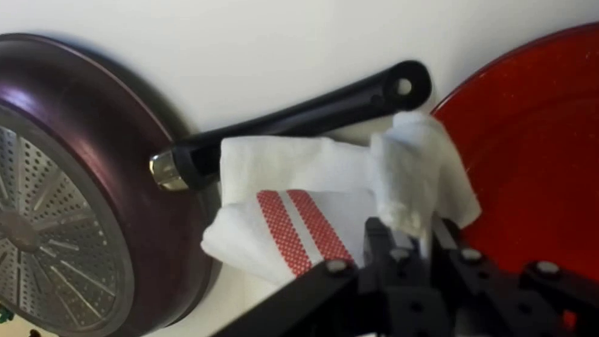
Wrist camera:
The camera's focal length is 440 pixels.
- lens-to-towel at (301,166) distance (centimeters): 31.8
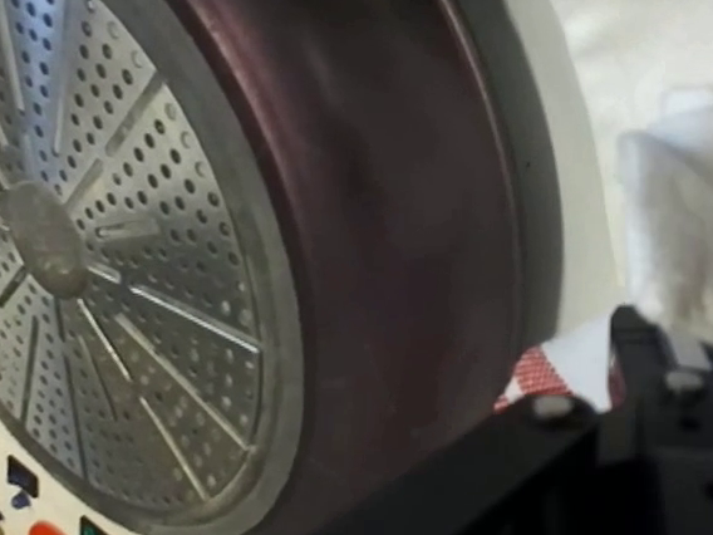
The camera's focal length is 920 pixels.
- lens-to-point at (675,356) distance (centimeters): 13.5
